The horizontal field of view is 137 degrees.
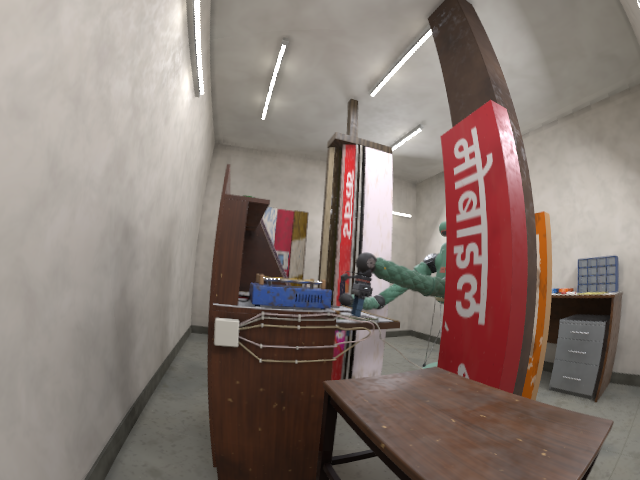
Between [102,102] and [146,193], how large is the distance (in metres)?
0.681

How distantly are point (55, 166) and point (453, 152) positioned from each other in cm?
138.4

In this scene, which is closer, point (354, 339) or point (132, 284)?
point (132, 284)

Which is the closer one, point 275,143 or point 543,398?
point 543,398

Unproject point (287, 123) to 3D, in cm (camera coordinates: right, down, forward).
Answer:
(-37.9, -135.9, 291.3)

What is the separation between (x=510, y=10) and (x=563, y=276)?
232.8 cm

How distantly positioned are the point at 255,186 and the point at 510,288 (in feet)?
11.003

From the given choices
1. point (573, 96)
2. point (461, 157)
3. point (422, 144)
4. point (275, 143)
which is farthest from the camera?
point (275, 143)

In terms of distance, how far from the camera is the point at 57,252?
0.481m

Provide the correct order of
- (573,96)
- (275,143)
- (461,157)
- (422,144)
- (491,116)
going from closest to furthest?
(491,116) < (461,157) < (573,96) < (422,144) < (275,143)

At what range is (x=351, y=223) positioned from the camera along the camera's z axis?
2.163 meters

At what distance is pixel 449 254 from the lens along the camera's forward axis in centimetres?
100.1

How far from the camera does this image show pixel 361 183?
2224mm

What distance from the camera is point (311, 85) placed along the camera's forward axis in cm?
221.0

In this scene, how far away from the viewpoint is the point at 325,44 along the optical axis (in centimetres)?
168.2

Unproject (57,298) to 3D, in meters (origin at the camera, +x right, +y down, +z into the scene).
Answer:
(-0.731, 0.163, 0.477)

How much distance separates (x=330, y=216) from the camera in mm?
2248

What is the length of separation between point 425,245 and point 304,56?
3.269m

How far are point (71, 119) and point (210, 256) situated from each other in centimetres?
297.2

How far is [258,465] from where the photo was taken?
72.9cm

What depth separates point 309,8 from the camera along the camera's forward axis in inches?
52.52

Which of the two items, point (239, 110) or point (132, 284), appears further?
point (239, 110)

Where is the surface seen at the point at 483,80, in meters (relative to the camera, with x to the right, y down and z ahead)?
(0.752, -0.734, 0.920)
